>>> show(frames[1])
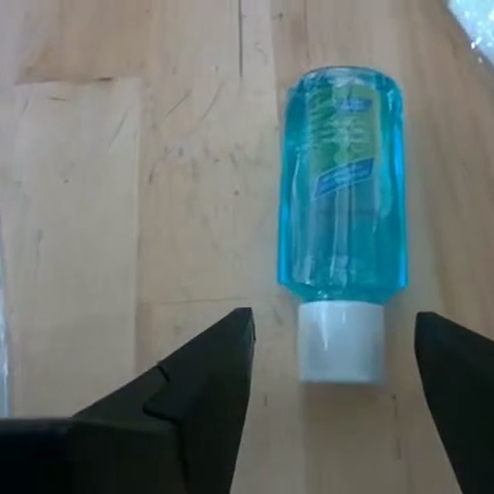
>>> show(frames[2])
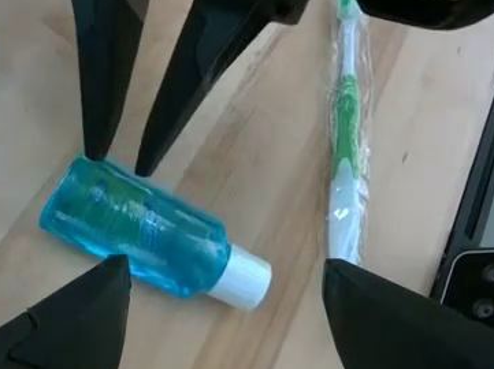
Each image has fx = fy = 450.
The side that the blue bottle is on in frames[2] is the left.
